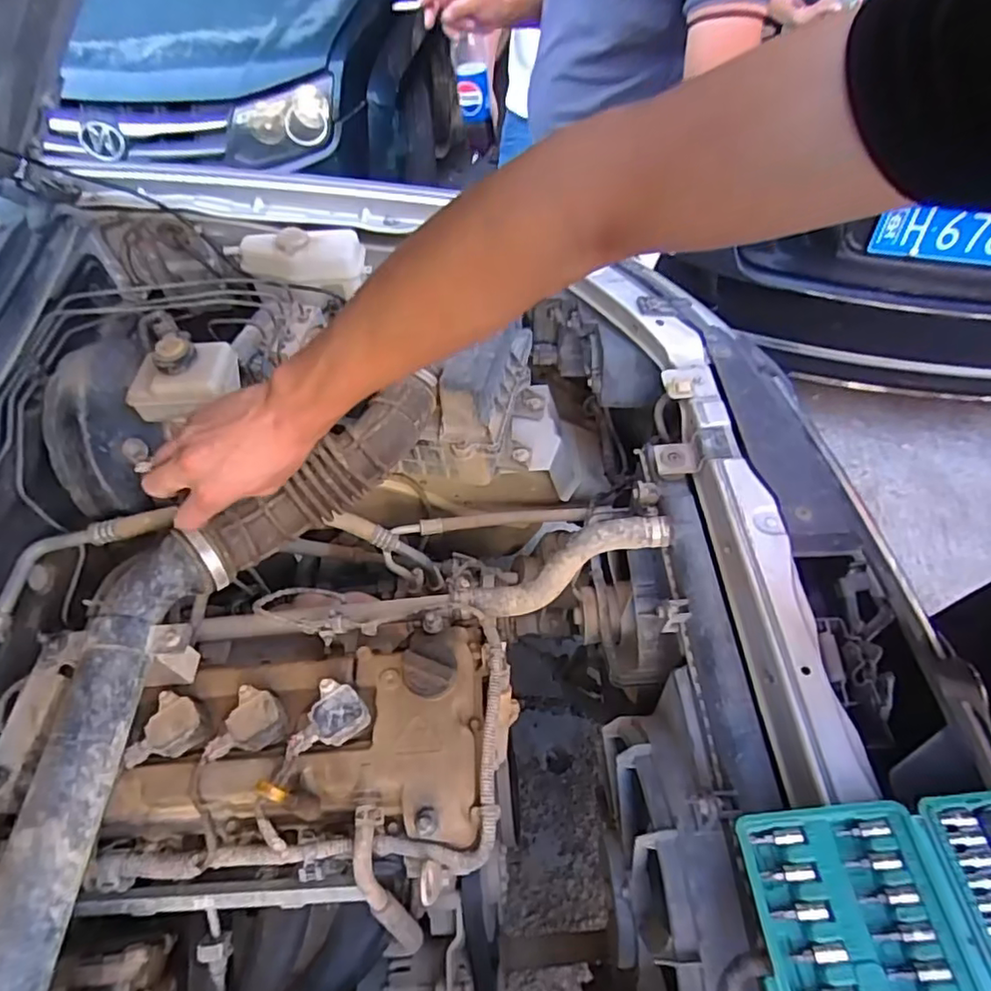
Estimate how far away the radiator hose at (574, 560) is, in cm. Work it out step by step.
Edges: (475, 612), (665, 517)
Actual size ~ 23.8 cm
Size in pixels = sqrt((665 - 475)**2 + (612 - 517)**2) = 212 px
Focal length ~ 590 px
Depth = focal length * actual size / size in pixels = 590 * 23.8 / 212 = 66.2 cm
